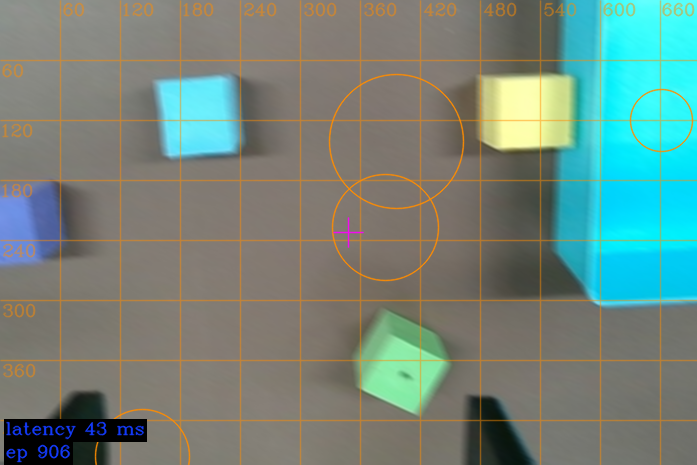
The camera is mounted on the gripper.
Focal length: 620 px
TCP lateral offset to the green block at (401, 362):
Right: 7.7 centimeters.
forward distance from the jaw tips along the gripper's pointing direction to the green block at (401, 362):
37.3 centimeters.
